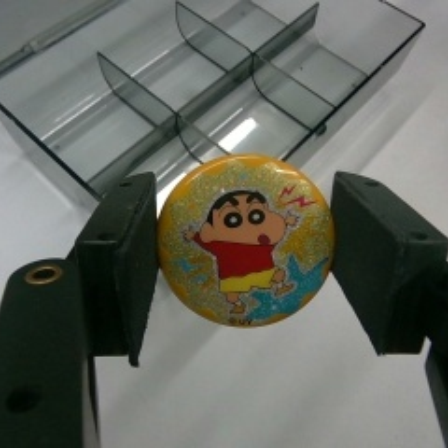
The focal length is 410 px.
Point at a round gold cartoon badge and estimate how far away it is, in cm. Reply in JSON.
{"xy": [245, 219], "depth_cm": 8.9}
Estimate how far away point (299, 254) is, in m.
0.090
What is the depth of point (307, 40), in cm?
25.7
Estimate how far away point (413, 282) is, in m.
0.072
